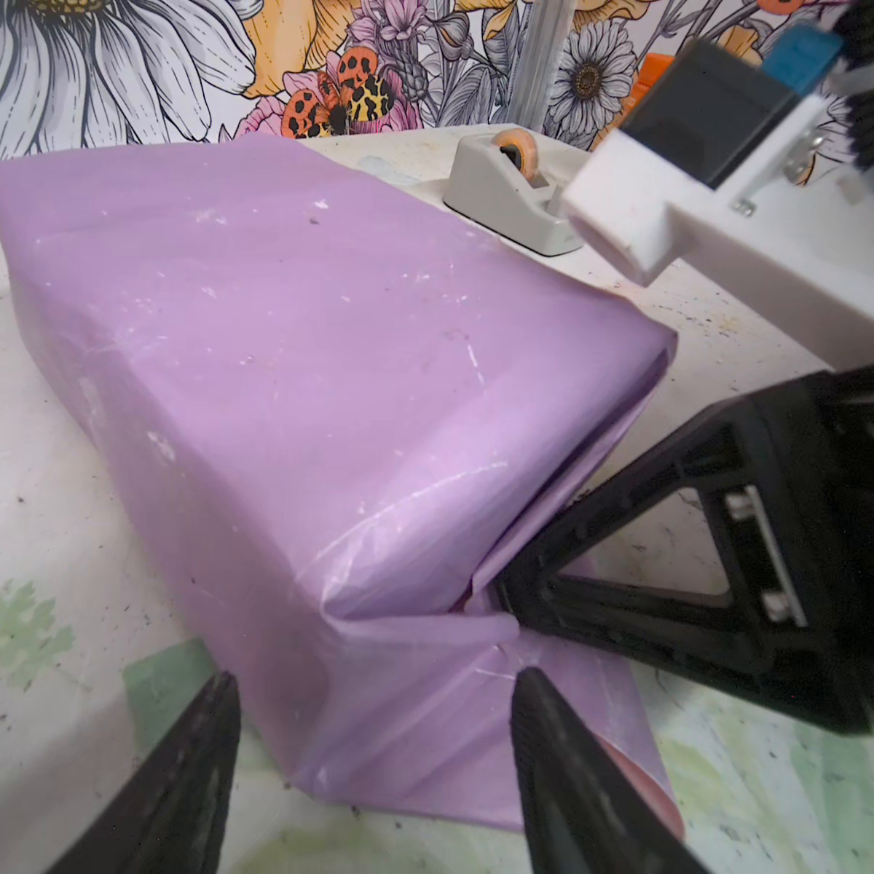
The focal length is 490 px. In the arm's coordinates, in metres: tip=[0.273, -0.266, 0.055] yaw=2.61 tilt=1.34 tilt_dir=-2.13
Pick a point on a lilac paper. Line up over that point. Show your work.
Lilac paper: pixel (344, 390)
Where the gripper would land: (374, 704)
Error right in the image: about -0.010 m
Error up in the image: about 0.047 m
Image right, in the arm's axes = (cos(yaw), sin(yaw)) = (cos(2.61), sin(2.61)) = (-0.862, 0.507)
Image up, in the arm's axes = (-sin(yaw), cos(yaw)) = (-0.507, -0.862)
Move = error right * image right + error up * image up = -0.010 * (-0.862, 0.507) + 0.047 * (-0.507, -0.862) = (-0.015, -0.046) m
Goal = tip + move = (0.273, -0.266) + (-0.015, -0.046) = (0.258, -0.312) m
Distance to move = sqrt((-0.015)^2 + (-0.046)^2) = 0.048 m
Lined up already (within 0.02 m)? 0.048 >= 0.02, so no
